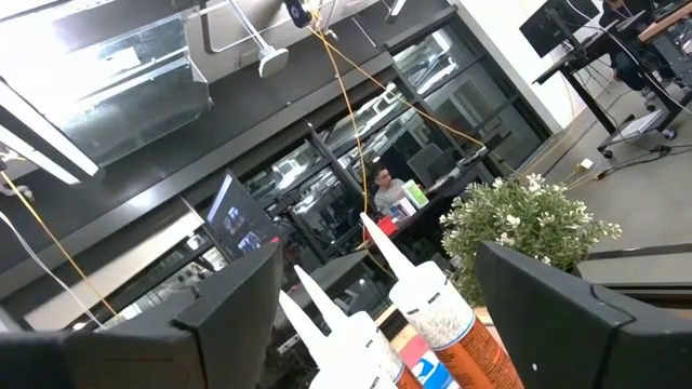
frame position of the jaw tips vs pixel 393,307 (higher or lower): higher
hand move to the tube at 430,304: right 2.1 inches / down 4.9 inches / forward 5.4 inches
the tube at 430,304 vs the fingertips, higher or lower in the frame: lower
